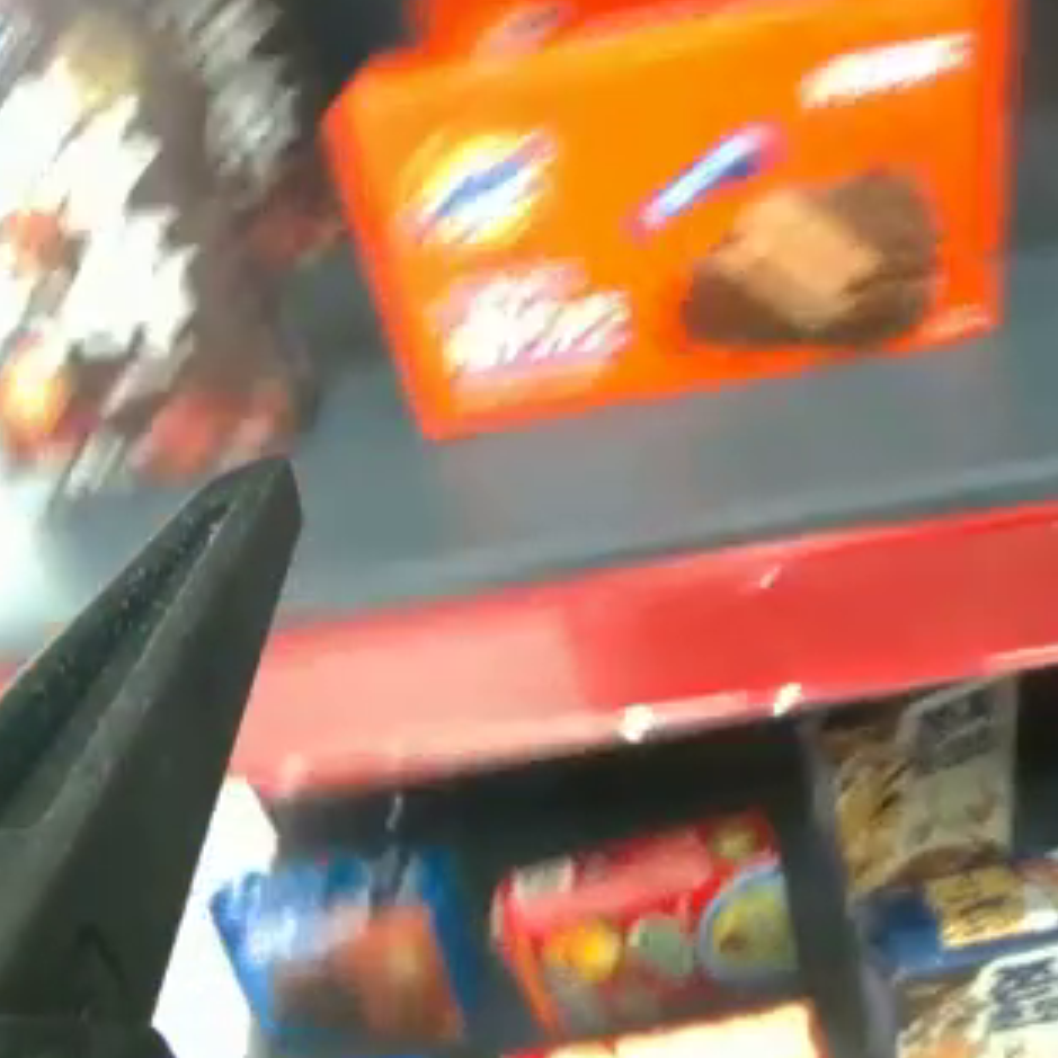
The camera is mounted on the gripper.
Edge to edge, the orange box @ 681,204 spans 4 inches.
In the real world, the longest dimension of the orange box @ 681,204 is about 7 inches.
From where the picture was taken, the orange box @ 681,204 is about 12 inches away.
